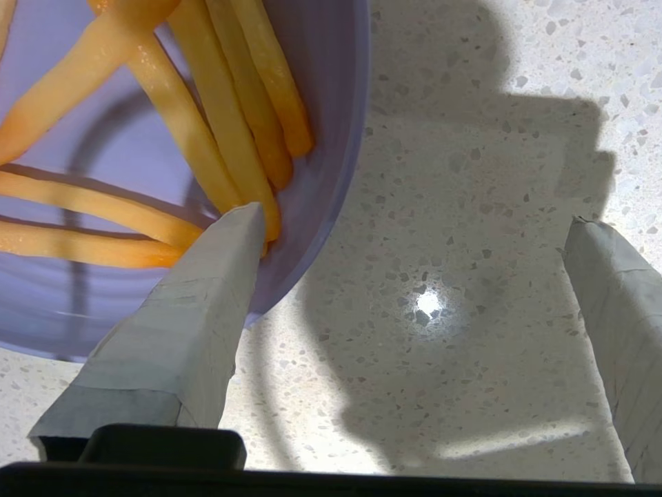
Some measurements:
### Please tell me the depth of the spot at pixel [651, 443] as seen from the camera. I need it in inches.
Looks like 3.0 inches.

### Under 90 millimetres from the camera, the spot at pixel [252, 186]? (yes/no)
no

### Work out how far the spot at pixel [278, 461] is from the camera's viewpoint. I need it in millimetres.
Close to 216 millimetres.

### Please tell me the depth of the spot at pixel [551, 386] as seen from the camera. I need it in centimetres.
Close to 16.7 centimetres.

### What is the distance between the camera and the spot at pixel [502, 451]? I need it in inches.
Close to 7.4 inches.

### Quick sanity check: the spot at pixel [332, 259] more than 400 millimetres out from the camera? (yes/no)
no

